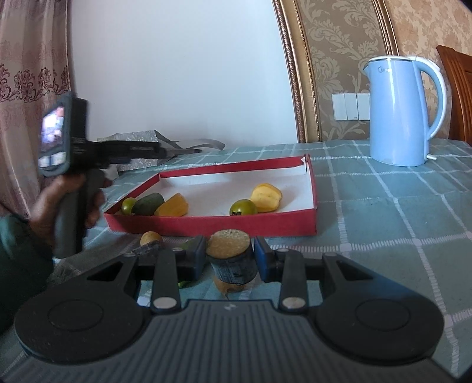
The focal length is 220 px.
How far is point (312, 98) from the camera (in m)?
0.639
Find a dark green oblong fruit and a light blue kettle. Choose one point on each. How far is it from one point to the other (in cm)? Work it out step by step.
Dark green oblong fruit: at (146, 205), depth: about 31.2 cm
Light blue kettle: at (402, 132), depth: about 33.6 cm
Difference across the image: about 49.5 cm
Depth difference = 33.6 - 31.2 = 2.4 cm
Total distance = sqrt(difference across the image^2 + depth difference^2) = sqrt(49.5^2 + 2.4^2) = 49.6 cm
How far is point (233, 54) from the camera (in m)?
0.743
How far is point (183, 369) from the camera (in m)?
0.033
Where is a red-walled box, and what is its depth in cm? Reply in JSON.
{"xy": [210, 189], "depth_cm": 40.9}
